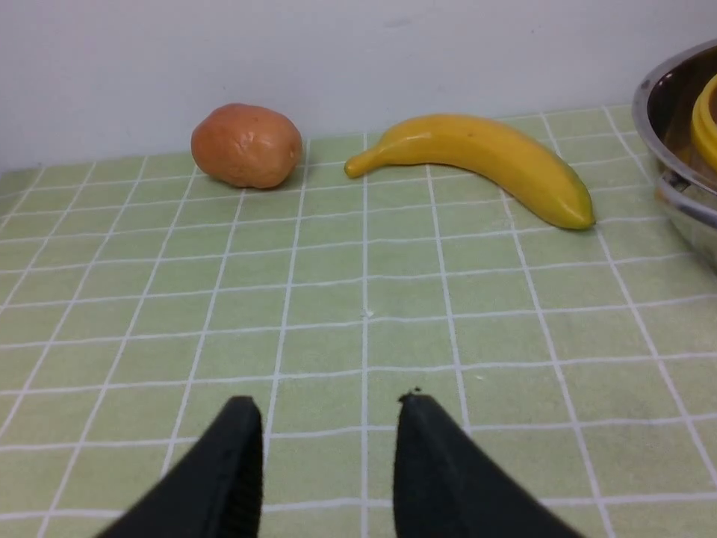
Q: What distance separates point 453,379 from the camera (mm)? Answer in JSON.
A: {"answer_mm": 330}
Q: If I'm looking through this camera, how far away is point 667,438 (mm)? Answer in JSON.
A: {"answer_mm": 294}
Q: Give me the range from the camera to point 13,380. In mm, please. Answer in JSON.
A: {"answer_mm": 351}
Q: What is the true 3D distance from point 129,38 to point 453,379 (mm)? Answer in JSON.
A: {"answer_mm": 358}
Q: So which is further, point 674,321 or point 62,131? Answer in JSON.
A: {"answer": "point 62,131"}
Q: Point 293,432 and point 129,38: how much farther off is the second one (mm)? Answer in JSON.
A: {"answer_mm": 191}
